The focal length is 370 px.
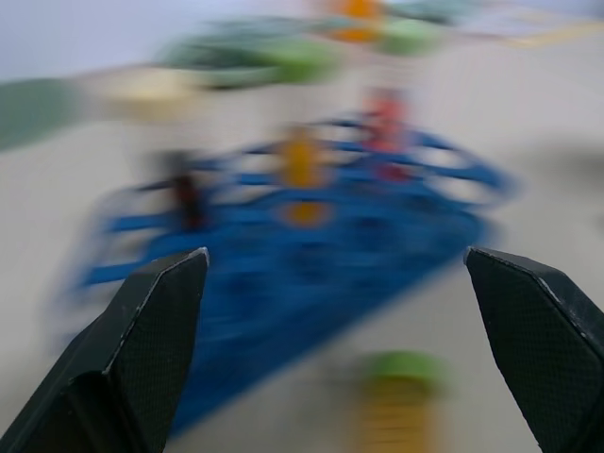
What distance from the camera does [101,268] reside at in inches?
7.12

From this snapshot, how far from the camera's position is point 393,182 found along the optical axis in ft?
0.751

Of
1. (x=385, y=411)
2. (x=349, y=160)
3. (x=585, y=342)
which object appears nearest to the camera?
(x=585, y=342)

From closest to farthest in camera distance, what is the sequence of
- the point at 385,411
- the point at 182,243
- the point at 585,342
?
the point at 585,342
the point at 385,411
the point at 182,243

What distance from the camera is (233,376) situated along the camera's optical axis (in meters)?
0.166

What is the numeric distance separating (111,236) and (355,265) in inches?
5.09

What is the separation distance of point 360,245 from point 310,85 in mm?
82

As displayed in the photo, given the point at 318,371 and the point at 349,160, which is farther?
the point at 349,160

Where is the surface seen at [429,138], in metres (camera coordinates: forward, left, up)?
(0.264, -0.090, 0.064)

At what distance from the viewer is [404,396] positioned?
146mm

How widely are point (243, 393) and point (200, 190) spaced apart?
0.328 feet

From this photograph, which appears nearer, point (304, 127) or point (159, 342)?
point (159, 342)

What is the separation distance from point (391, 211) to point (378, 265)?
0.041m

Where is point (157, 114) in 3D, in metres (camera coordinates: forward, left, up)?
(0.154, 0.060, 0.047)

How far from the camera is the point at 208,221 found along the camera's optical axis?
198 mm

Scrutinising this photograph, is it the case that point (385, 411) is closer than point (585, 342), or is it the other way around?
point (585, 342)

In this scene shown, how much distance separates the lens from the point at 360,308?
20.1 cm

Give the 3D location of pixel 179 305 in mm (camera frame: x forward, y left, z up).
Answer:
(80, 26, -17)

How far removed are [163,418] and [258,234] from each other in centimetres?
13.0

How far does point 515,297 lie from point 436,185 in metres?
0.158

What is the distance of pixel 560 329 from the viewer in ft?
0.212

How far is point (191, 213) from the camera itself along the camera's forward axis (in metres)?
0.191

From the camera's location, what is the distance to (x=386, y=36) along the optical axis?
0.206 m
